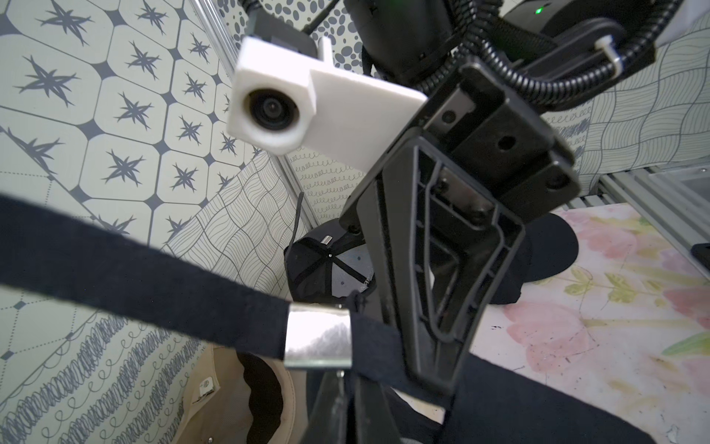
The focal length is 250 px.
What's the actual width across the buckle? Measure in metres. Roughly is fine.
=> 0.02
What's the z-distance of the buckle from the camera? Measure in metres. Roughly is fine.
=> 0.07
